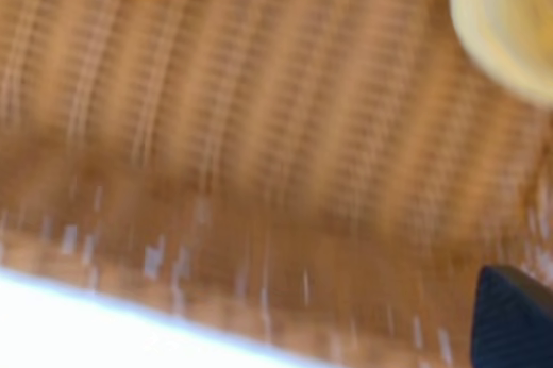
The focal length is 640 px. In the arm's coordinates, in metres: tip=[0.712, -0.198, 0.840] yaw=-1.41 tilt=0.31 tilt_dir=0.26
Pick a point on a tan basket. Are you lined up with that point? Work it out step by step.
Tan basket: pixel (270, 155)
Going straight down, the gripper lands at: (232, 204)
Offset right in the picture ≈ 0.014 m
Offset up in the picture ≈ 0.015 m
Picture right, in the arm's axes = (cos(yaw), sin(yaw)) = (cos(-1.41), sin(-1.41)) = (0.160, -0.987)
Picture up, in the arm's axes = (-sin(yaw), cos(yaw)) = (0.987, 0.160)
Move = offset right × picture right + offset up × picture up = 0.014 × (0.160, -0.987) + 0.015 × (0.987, 0.160) = (0.017, -0.011) m
Goal = tip + move = (0.712, -0.198) + (0.017, -0.011) = (0.729, -0.209) m
Length of the move = √(0.017² + (-0.011)²) = 0.02025 m
Lined up (within 0.02 m)? 0.02025 ≥ 0.02, so no
